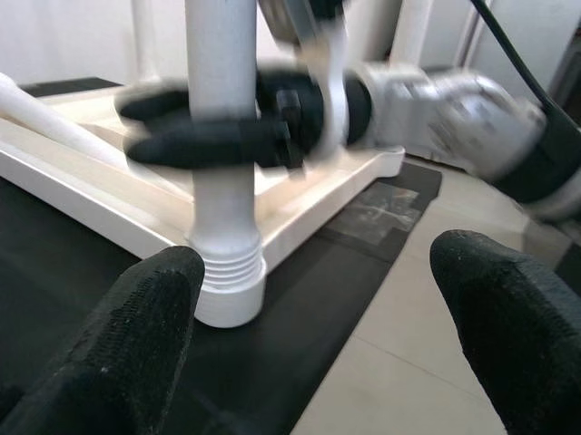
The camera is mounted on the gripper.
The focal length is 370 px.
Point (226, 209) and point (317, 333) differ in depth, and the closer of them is point (226, 209).
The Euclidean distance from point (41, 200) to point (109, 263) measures 0.136 m.
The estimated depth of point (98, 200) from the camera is 0.307 m.
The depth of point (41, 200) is 0.363 m.
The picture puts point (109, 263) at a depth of 0.292 m.
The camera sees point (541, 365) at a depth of 0.062 m.
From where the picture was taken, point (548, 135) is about 0.218 m away.
